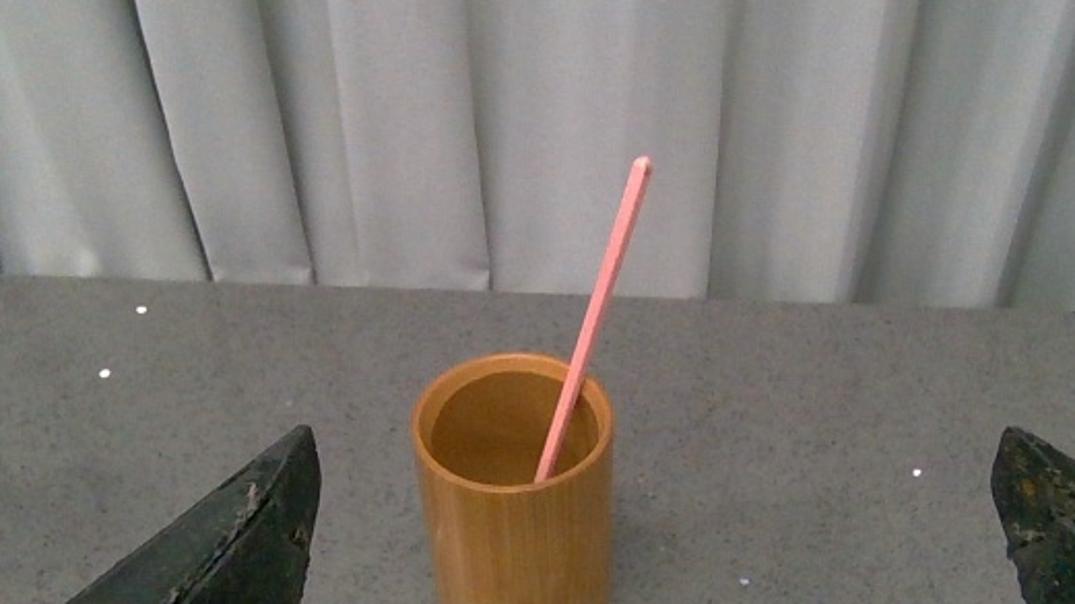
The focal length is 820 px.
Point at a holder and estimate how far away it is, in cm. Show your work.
Pixel: (514, 524)
Opposite edges: (426, 521), (609, 521)
Span in the image = 609 - 426 = 183 px
True span ≈ 7.4 cm
Distance from the camera = focal length × true span / span in the image = 820 × 7.4 / 183 = 33.2 cm
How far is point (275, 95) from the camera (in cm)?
58.4
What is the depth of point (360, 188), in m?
0.595
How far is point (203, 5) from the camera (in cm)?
52.6
